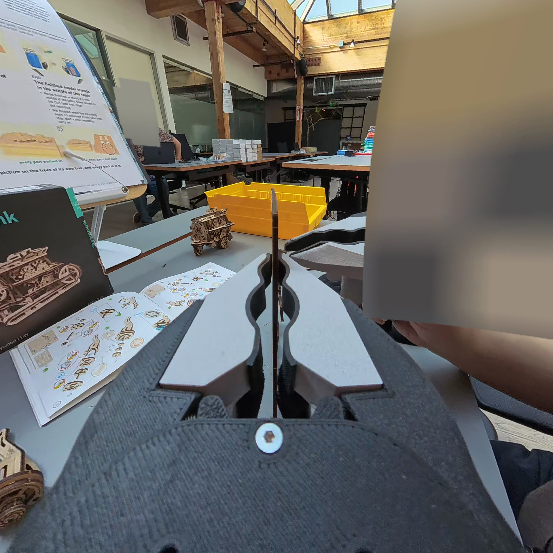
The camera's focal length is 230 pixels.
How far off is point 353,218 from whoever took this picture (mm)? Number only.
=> 186
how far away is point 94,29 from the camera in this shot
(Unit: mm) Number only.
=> 3393
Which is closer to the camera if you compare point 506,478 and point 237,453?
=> point 237,453
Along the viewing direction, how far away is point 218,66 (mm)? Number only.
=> 3986
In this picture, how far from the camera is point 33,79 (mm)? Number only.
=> 353
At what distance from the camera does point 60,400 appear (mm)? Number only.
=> 223
